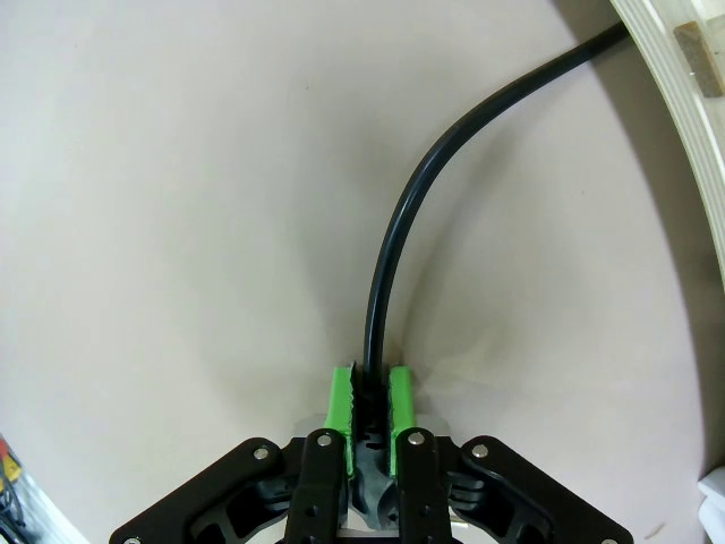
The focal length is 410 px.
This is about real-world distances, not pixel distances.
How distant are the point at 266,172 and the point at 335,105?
34 mm

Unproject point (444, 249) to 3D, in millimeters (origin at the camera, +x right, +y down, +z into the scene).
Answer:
(29, -11, 145)

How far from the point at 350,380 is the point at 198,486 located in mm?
61

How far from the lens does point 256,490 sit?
9.2 centimetres

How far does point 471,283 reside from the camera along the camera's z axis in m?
0.147

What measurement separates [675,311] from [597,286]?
0.046 m

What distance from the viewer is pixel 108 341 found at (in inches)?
6.55

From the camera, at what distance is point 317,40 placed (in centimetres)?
12.8

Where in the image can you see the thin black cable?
(380,285)

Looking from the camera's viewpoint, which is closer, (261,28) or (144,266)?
(261,28)

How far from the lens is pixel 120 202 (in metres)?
0.149

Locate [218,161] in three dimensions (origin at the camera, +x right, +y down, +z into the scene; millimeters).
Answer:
(-54, -45, 142)

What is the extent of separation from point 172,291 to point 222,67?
0.300ft

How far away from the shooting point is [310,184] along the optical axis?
14.2 centimetres

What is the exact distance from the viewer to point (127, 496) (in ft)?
0.634

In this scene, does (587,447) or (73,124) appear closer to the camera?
(73,124)

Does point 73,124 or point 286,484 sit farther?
point 73,124

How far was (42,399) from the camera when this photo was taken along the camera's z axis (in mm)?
182
